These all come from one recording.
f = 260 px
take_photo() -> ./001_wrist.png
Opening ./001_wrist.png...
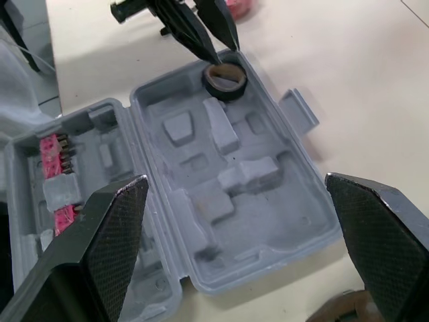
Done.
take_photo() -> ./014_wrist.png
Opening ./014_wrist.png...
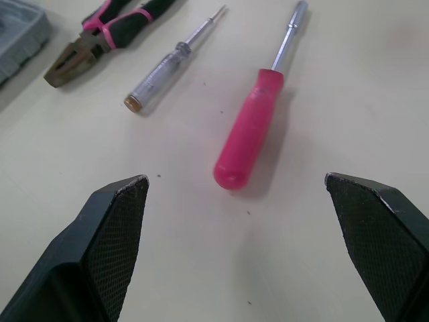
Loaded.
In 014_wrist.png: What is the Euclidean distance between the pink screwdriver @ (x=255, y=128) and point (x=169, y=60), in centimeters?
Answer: About 9.5 centimeters
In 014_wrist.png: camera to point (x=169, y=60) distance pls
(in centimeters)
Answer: About 20.0 centimeters
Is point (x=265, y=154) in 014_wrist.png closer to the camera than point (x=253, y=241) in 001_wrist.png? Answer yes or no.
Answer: Yes
